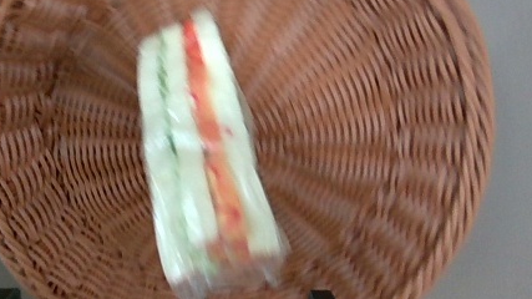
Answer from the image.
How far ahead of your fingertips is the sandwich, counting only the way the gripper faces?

5.7 centimeters

